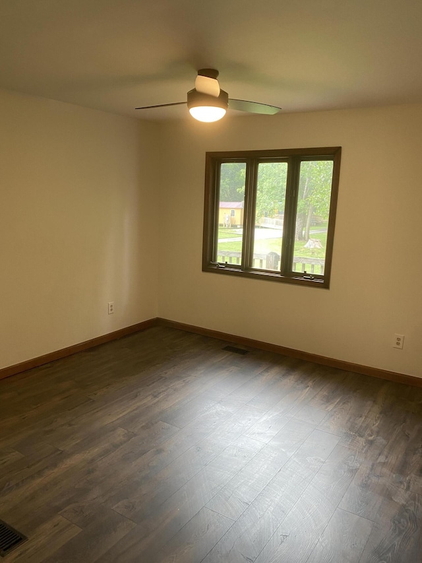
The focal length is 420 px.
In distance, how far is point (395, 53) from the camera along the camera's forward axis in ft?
7.43

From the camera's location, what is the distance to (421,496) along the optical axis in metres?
2.28

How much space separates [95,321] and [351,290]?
257 cm

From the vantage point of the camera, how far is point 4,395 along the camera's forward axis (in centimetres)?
325

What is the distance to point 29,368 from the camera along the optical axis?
375 centimetres

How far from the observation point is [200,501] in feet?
7.12

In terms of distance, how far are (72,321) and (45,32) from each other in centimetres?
265

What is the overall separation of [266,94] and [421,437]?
8.83ft

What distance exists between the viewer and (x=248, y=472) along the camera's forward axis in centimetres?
243

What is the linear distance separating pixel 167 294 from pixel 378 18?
12.3ft

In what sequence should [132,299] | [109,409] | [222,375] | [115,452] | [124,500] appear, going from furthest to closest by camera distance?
[132,299], [222,375], [109,409], [115,452], [124,500]

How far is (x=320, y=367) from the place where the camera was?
4.07 m

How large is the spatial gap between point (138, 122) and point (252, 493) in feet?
12.5

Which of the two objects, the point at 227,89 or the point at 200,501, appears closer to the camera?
the point at 200,501

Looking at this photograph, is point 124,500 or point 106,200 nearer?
point 124,500

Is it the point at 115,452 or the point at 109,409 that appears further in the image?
the point at 109,409

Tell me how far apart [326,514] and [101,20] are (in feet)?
8.56

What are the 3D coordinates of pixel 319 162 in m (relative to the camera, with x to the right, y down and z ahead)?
(1.02, -1.13, 4.00)

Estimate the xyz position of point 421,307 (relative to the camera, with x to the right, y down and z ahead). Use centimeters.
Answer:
(180, 22, 361)

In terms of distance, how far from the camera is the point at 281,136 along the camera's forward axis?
13.4ft

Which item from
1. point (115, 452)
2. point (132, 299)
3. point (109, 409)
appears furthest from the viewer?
point (132, 299)

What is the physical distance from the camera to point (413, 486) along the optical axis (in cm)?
236

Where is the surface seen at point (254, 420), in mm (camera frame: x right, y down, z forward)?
(308, 991, 3016)
